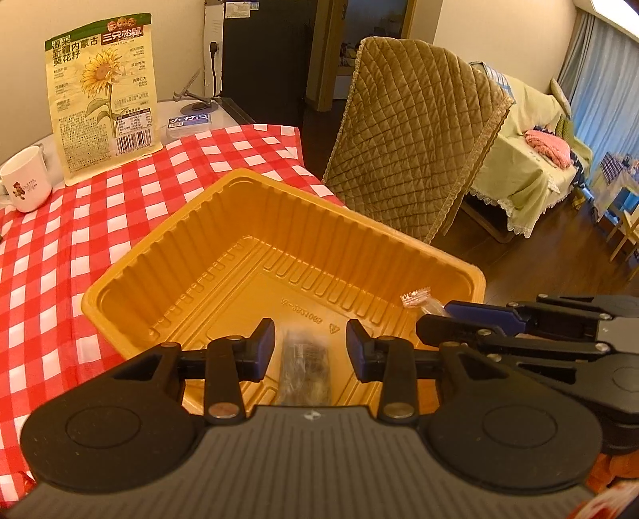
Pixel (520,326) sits 13.8 centimeters from the camera.
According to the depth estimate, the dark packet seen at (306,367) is 21.4 centimeters from the camera.
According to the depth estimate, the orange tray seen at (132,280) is 21.3 centimeters from the camera.
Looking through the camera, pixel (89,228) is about 30.7 centimeters away.
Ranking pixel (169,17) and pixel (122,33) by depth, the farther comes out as pixel (169,17).
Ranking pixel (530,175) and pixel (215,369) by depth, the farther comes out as pixel (530,175).
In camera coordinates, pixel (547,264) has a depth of 156.4 centimeters.
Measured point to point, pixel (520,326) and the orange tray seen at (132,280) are 27.9 centimeters apart.
